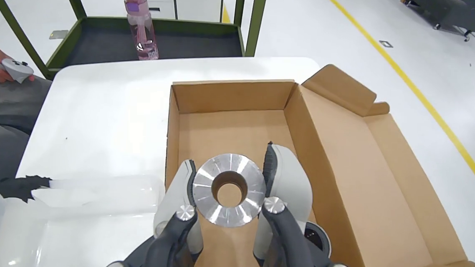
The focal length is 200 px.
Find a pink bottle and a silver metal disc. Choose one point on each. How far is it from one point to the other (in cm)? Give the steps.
Pink bottle: at (138, 15), depth ≈ 59.0 cm
Silver metal disc: at (241, 214), depth ≈ 10.8 cm
Gap in the image plane ≈ 56.6 cm
Depth gap = 59.0 − 10.8 = 48.2 cm
Distance = √(gap in the image plane² + depth gap²) = √(56.6² + 48.2²) = 74.3 cm
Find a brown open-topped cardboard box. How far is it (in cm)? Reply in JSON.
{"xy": [382, 214], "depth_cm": 27.0}
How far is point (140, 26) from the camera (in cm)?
62.5
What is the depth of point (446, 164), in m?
1.179
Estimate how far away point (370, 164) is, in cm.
33.3
